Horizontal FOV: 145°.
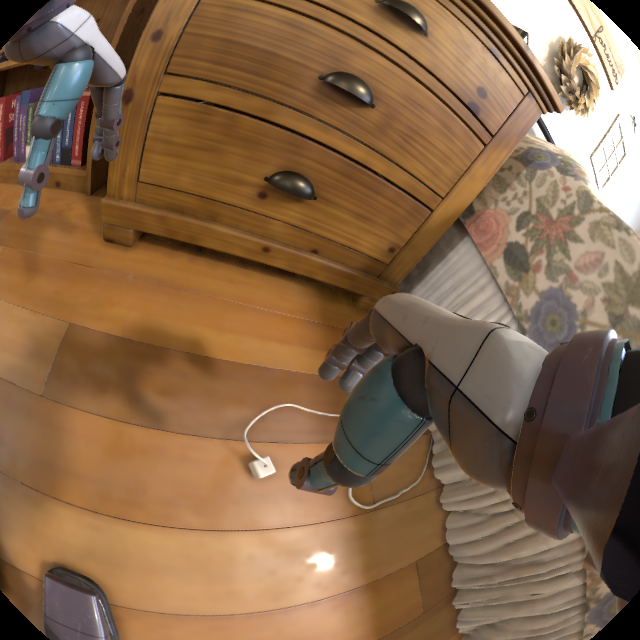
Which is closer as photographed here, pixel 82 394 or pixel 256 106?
pixel 82 394

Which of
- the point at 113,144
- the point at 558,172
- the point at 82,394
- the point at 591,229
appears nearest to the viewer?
the point at 113,144

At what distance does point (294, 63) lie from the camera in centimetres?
24.2

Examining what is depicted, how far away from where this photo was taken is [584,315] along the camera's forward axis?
0.907 ft

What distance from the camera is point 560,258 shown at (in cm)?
33.1

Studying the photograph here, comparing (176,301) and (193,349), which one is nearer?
(193,349)

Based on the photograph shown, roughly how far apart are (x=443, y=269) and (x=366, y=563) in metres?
0.70

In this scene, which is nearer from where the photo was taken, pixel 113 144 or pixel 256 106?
pixel 113 144

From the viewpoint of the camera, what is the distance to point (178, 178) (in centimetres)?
36.1

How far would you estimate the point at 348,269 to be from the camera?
0.59 meters

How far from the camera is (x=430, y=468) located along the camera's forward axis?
0.47 metres

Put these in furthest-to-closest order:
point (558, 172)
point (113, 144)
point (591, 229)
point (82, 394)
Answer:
point (558, 172), point (591, 229), point (82, 394), point (113, 144)

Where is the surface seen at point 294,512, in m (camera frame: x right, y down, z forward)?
(-0.039, 0.291, 0.303)

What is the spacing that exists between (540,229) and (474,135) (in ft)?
0.80

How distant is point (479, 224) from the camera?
1.700 feet

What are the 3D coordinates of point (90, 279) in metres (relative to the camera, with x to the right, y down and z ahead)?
(-0.452, -0.080, 0.347)

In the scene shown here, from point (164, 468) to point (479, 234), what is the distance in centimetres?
77.8

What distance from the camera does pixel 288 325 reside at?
1.782ft

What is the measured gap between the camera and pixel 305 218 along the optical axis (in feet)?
1.56

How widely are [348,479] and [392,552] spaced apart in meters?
0.42

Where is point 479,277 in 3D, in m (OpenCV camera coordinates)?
(0.384, -0.102, 0.519)

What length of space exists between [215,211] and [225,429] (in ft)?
1.30

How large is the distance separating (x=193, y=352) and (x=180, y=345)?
27 millimetres
